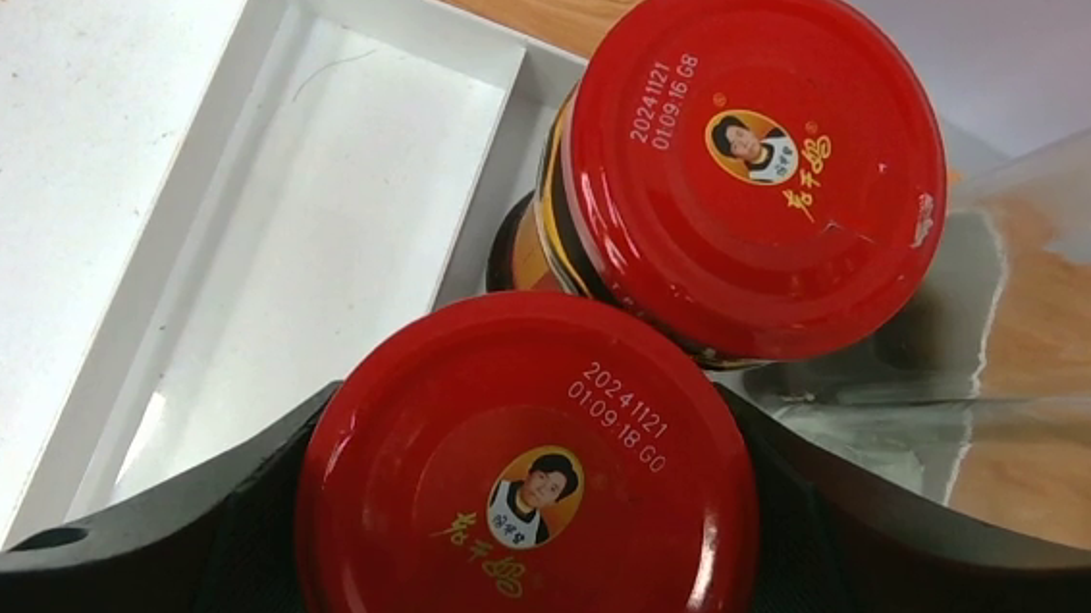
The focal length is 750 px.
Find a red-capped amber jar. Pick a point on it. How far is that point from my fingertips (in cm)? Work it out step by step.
Where the fingertips would meet: pixel (529, 411), depth ≈ 14.9 cm
Red-capped amber jar: pixel (743, 187), depth ≈ 11.6 cm
Ahead = object depth - fingertip depth = 11.6 - 14.9 = -3.3 cm
Right of the fingertips ≈ 3.3 cm
Down from the fingertips ≈ -3.9 cm
Distance = sqrt(ahead^2 + right^2 + down^2) = sqrt((-3.3)^2 + 3.3^2 + (-3.9)^2) = 6.1 cm
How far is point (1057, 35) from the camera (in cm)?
25.0
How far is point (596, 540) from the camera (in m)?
0.099
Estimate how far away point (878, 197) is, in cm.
11.9
